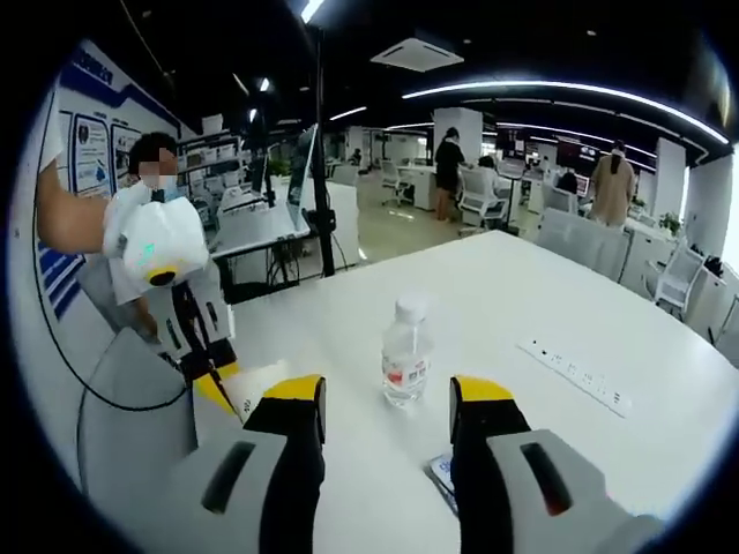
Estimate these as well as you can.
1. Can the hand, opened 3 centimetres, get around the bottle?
no
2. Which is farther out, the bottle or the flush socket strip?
flush socket strip
